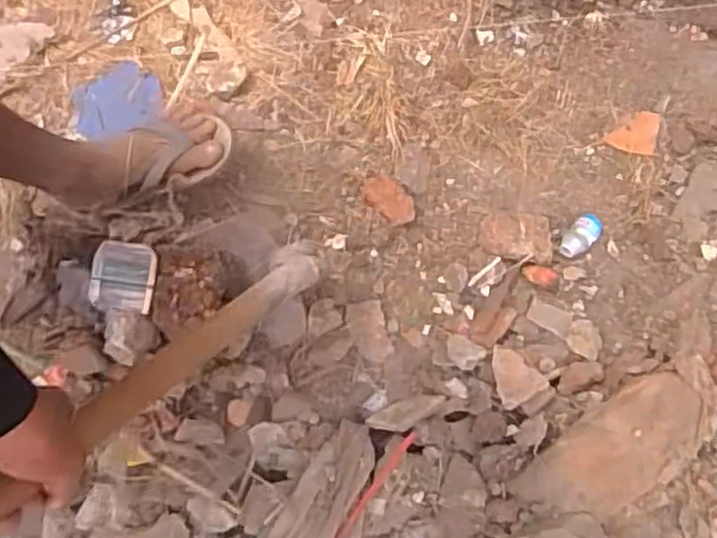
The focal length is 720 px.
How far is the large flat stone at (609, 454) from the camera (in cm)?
81.2
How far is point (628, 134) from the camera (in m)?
1.192
